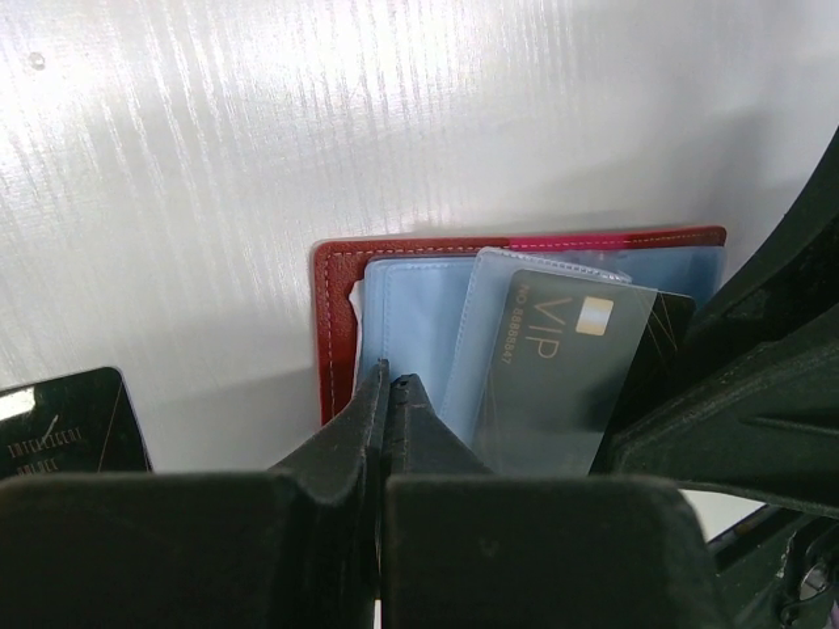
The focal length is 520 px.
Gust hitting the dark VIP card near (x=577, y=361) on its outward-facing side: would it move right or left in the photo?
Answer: left
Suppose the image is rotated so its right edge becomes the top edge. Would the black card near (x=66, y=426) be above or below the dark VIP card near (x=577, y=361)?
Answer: below
